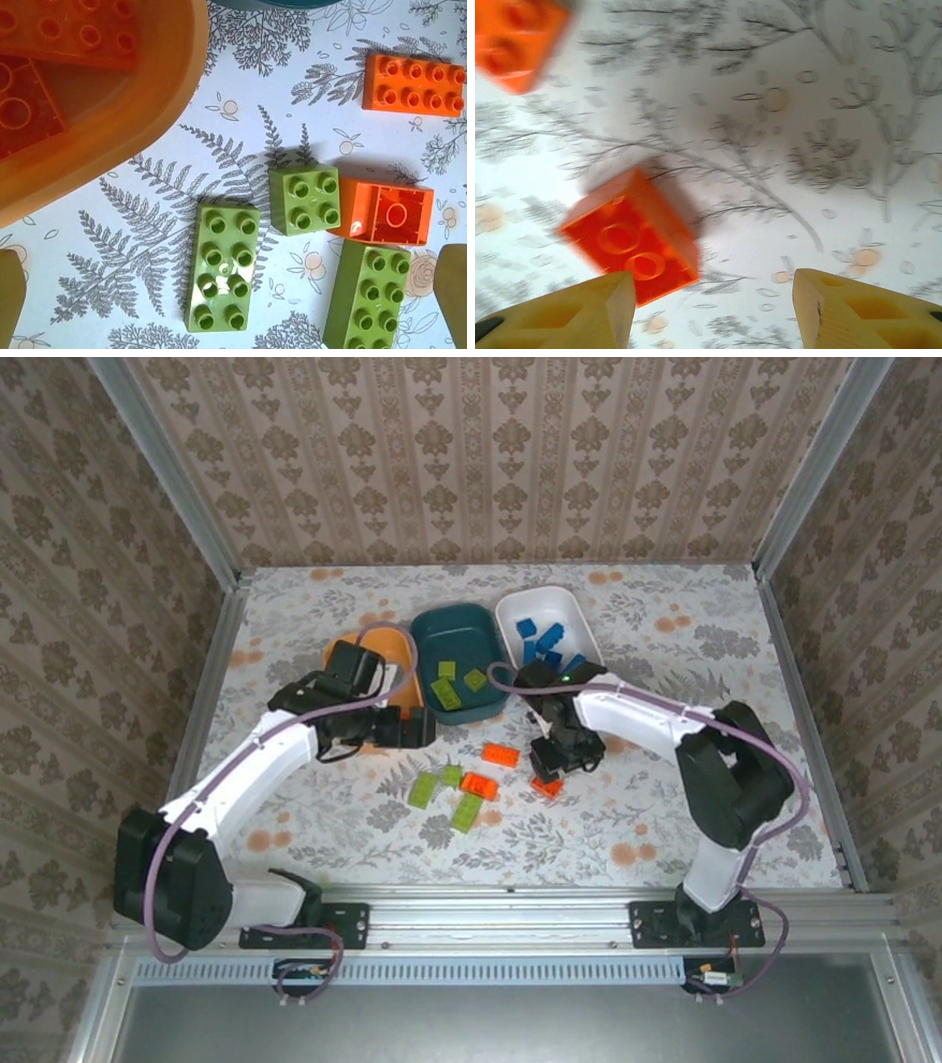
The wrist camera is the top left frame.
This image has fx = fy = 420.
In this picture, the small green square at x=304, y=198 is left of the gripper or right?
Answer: Right
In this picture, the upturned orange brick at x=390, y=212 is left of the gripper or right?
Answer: Right
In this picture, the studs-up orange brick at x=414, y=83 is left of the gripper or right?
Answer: Right
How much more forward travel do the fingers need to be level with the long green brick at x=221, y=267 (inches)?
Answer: 3.4 in
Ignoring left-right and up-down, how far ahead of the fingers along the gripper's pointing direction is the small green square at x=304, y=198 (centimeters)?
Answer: 9.9 cm
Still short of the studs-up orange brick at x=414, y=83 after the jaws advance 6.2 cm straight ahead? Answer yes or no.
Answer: Yes
